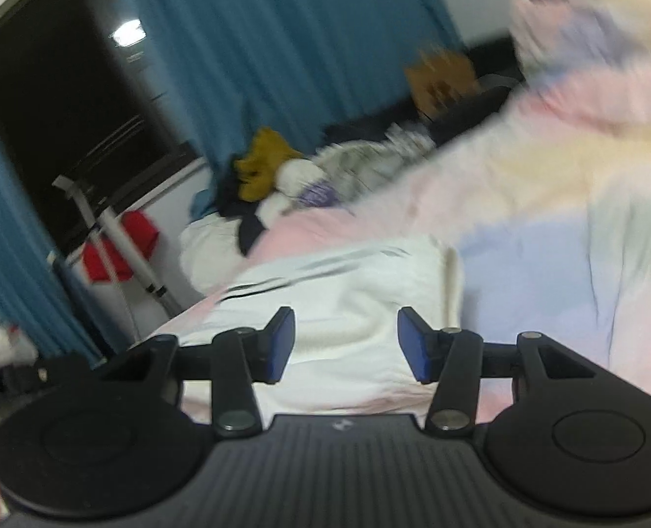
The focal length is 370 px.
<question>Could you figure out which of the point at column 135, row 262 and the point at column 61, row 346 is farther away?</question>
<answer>the point at column 61, row 346</answer>
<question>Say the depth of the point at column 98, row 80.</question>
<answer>147 cm</answer>
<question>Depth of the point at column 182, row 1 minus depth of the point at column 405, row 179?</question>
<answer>60 cm</answer>
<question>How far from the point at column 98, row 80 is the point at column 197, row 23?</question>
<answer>65 cm</answer>
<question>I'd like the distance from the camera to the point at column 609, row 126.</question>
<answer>46 cm</answer>
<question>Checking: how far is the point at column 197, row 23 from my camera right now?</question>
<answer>132 cm</answer>
